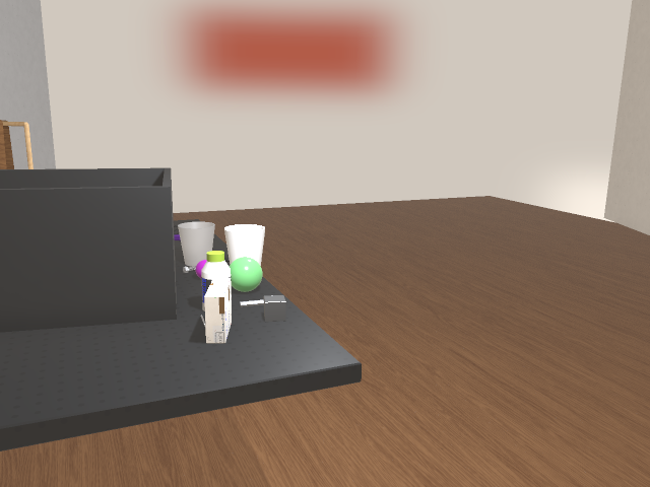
Find the distance between the cup at pixel (196, 240) and the camera.

123.4 cm

Estimate the real-world distance between the cup at pixel (196, 240) and the surface at (106, 180).

22.3 cm

Of the box at pixel (217, 310) and the ball at pixel (245, 274), is the latter farther from the camera?

Yes

Which lies at the greater depth: the surface at (182, 240) or the surface at (286, 423)?

The surface at (286, 423)

